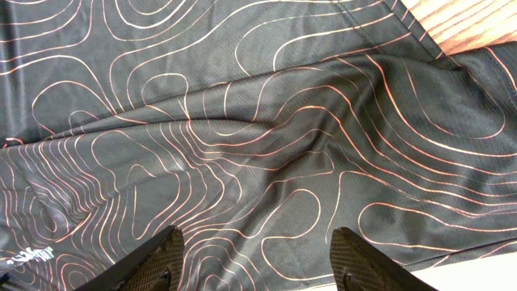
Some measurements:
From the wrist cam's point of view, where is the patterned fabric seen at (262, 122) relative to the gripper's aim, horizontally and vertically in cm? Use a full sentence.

Lining up the fingers on the patterned fabric seen at (262, 122) means moving them 0.4 centimeters to the right and 0.5 centimeters up.

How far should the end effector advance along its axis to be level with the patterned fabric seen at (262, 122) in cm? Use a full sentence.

The gripper's remaining advance to be level with the patterned fabric seen at (262, 122) is 11.3 centimeters.

